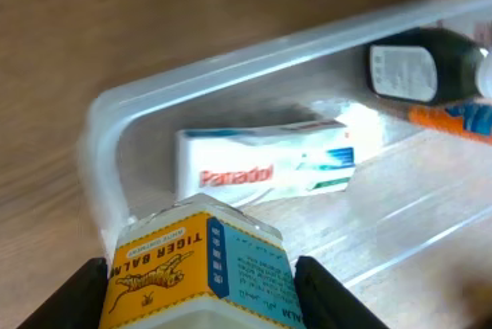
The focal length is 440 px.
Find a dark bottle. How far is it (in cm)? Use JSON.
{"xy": [429, 66], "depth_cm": 27.0}
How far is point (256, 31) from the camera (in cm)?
29.2
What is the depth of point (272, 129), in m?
0.289
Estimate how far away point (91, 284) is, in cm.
8.1
